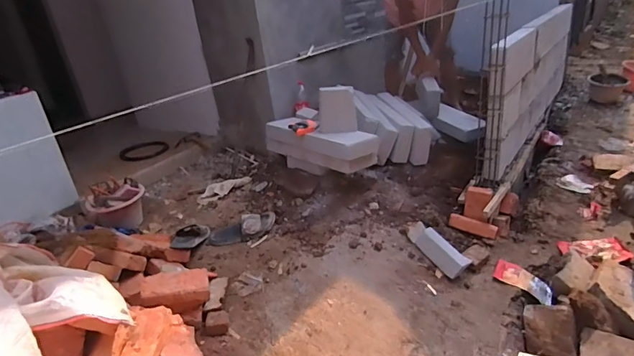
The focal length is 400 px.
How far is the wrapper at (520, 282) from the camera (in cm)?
148.6
